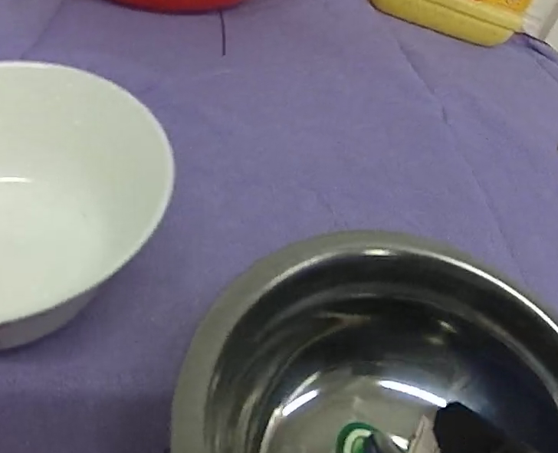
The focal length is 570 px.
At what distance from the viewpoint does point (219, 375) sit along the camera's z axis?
5.24 inches

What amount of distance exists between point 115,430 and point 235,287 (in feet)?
0.20

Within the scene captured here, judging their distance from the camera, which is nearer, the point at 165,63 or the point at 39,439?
the point at 39,439

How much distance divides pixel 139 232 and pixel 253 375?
0.164 feet

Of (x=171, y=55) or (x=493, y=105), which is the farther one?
(x=493, y=105)

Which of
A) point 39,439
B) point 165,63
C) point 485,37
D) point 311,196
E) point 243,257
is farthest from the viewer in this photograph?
point 485,37

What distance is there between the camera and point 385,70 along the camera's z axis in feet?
1.20

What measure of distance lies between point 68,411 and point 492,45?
18.41 inches

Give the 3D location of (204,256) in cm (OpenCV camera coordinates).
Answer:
(-2.8, 1.1, 21.5)

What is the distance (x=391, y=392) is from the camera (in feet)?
0.57

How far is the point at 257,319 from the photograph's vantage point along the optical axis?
0.15 m

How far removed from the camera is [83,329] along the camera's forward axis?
0.586ft

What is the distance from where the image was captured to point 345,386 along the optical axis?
0.567 ft

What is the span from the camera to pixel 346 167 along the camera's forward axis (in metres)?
0.28

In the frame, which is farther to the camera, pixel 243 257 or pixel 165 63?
pixel 165 63

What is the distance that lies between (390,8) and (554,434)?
38.4cm

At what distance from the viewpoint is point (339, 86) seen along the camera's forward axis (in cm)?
33.4

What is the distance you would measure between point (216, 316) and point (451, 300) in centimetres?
8.0

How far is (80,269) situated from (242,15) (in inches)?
10.14

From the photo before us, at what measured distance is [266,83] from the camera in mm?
314

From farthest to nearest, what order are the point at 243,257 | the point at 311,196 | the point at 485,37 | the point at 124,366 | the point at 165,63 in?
the point at 485,37 → the point at 165,63 → the point at 311,196 → the point at 243,257 → the point at 124,366

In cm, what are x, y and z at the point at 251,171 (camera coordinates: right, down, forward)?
(-1.3, -2.5, 25.7)

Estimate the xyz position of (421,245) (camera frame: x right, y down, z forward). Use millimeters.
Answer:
(43, 5, 171)
